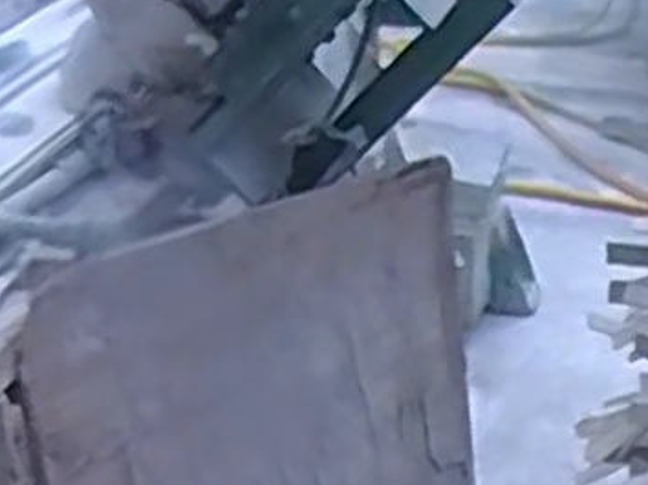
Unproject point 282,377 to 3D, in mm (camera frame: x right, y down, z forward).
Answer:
(-49, 162, 1545)

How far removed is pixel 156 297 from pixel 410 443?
16.55 inches

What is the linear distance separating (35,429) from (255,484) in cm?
28.8

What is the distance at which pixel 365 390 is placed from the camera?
1.60m

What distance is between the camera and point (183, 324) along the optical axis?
1458mm

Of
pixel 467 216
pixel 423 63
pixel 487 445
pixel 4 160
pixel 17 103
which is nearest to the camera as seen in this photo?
pixel 423 63

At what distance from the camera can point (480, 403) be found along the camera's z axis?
2.41 meters

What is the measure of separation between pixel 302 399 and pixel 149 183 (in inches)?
15.66

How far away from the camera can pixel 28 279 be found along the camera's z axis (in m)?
1.46

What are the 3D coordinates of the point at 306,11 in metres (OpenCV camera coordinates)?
(-0.017, -0.243, 1.400)

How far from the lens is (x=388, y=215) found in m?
1.55

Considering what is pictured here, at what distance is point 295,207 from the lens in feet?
4.91

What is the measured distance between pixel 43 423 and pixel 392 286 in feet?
1.46

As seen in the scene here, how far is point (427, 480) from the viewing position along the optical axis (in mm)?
1675

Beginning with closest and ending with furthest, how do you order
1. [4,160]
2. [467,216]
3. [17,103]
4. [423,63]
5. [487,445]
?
[423,63]
[4,160]
[17,103]
[487,445]
[467,216]

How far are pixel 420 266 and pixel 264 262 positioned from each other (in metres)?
0.21

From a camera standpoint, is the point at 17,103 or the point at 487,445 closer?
the point at 17,103

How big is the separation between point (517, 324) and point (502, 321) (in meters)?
0.04

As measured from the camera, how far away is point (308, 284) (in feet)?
5.04

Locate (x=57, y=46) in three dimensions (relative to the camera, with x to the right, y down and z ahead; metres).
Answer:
(-0.410, -0.301, 2.098)

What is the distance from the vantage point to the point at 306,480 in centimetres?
158.7

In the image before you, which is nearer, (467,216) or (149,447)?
(149,447)

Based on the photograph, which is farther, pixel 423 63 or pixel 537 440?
pixel 537 440
